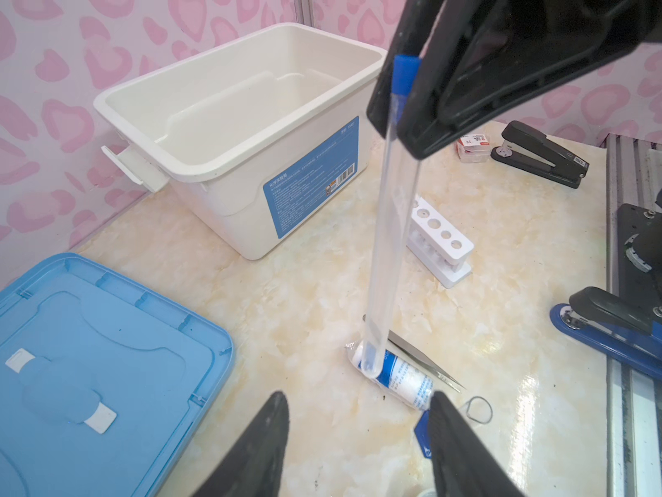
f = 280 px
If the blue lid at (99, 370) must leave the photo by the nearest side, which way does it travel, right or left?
left
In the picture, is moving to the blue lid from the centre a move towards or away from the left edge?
towards
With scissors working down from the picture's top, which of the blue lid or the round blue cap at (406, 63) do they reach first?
the round blue cap
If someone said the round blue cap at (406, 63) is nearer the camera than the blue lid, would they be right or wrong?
right
